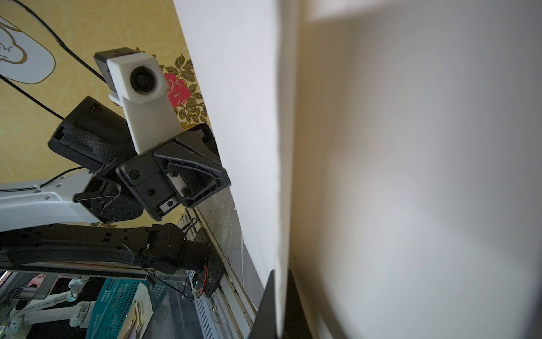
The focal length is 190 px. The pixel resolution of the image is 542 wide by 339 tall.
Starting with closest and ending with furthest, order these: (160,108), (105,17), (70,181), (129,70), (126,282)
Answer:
1. (129,70)
2. (160,108)
3. (70,181)
4. (105,17)
5. (126,282)

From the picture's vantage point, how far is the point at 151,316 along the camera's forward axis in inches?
23.40

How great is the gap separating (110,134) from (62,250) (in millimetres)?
296

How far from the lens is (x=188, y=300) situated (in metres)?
0.485

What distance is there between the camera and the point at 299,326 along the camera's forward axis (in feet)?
0.199

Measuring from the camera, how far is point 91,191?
0.821ft

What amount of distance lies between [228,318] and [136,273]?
50.8 cm

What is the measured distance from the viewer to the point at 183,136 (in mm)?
178

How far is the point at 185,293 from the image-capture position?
50.2 cm

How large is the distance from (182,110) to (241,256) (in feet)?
1.701

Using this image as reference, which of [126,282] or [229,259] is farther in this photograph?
[126,282]

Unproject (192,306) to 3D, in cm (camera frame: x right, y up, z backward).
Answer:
(-20.7, -30.7, -46.2)

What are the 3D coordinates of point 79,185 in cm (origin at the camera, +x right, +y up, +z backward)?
(-26.1, -1.8, -25.0)

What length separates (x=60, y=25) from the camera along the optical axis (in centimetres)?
46.4

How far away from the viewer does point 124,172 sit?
0.545 ft

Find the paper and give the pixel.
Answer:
(235,88)

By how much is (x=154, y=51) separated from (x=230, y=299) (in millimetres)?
680

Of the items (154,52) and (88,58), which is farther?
(154,52)
